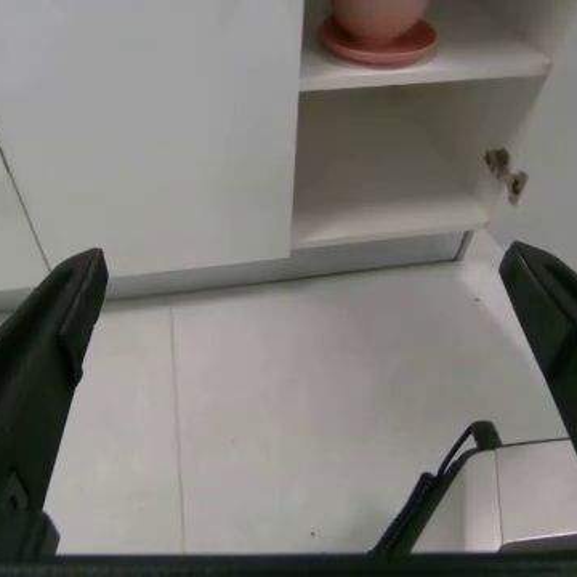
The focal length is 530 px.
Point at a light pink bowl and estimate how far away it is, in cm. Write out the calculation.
Pixel: (371, 26)
Endpoints: (340, 22), (415, 22)
Span in the image = 415 − 340 = 75 px
Physical span ≈ 10.4 cm
Depth = focal length × physical span / span in the image = 530 × 10.4 / 75 = 73.5 cm
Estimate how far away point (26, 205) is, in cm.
73.5
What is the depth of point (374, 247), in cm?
98.3
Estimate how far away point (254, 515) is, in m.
0.71
